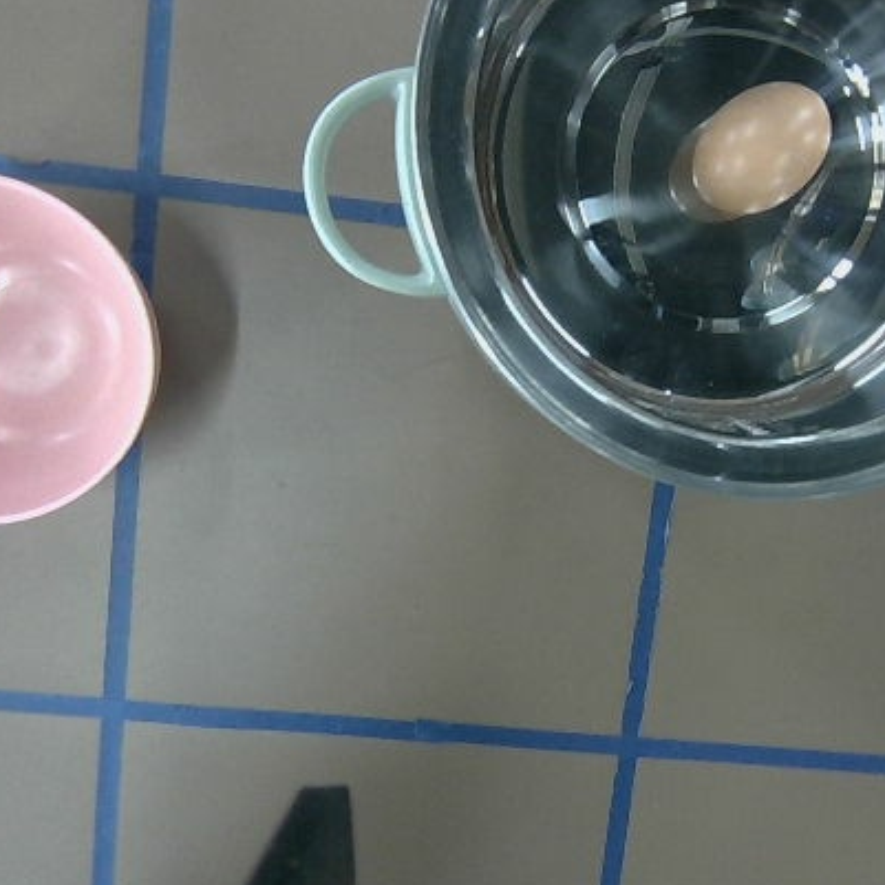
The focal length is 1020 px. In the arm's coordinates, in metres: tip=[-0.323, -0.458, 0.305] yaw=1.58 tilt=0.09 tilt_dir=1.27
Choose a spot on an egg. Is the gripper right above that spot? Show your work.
Egg: at (760, 148)
Spot straight below the gripper: (547, 479)
Offset right in the image ≈ 0.076 m
Offset up in the image ≈ 0.134 m
Image right, in the arm's axes = (cos(yaw), sin(yaw)) = (cos(1.58), sin(1.58)) = (-0.009, 1.000)
Image up, in the arm's axes = (-sin(yaw), cos(yaw)) = (-1.000, -0.009)
Move = offset right × image right + offset up × image up = 0.076 × (-0.009, 1.000) + 0.134 × (-1.000, -0.009) = (-0.135, 0.075) m
New position = tip + move = (-0.323, -0.458) + (-0.135, 0.075) = (-0.458, -0.383) m
Distance to move = √((-0.135)² + 0.075²) = 0.154 m
Lined up (within 0.02 m)? 0.154 ≥ 0.02, so no
